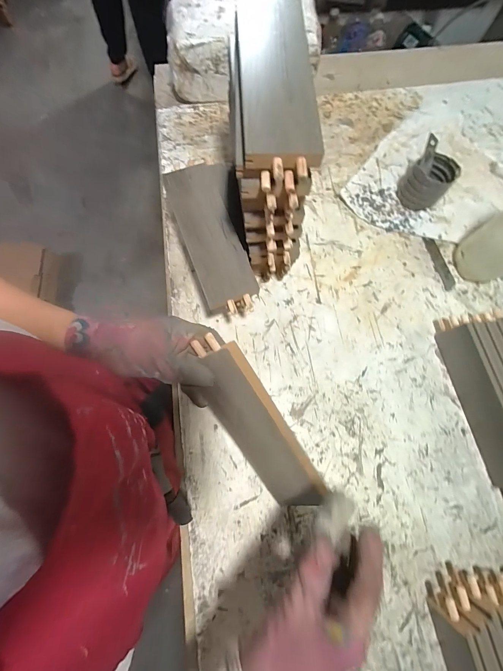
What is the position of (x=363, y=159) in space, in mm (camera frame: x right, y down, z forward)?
(193, -305, 507)

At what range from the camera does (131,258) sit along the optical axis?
1718 mm

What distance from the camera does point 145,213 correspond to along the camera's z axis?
1735mm

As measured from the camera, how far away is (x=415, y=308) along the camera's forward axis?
43.8 centimetres

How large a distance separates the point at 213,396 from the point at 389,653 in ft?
1.154

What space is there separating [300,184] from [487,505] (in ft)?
1.457

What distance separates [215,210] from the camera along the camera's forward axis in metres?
0.389

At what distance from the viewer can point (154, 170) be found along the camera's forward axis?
1738mm

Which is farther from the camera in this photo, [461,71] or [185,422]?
[461,71]

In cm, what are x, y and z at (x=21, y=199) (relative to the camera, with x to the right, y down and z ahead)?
(-143.5, -85.1, 183.1)

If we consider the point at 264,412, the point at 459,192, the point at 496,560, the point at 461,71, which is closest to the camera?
the point at 264,412

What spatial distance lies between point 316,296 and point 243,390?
21.8 centimetres

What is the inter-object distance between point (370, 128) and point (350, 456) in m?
0.558

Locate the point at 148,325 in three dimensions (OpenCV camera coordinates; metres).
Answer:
(-0.101, -0.010, 0.288)

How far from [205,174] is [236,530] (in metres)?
0.463

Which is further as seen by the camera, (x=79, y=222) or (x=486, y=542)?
(x=79, y=222)

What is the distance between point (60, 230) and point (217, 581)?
6.590 ft

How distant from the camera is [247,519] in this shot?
35.7cm

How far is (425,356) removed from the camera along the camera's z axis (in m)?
0.417

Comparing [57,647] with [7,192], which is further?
[7,192]

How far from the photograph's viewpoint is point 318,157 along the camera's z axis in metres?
0.243

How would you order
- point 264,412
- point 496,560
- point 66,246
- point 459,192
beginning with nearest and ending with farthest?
point 264,412
point 496,560
point 459,192
point 66,246

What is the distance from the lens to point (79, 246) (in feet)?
5.753
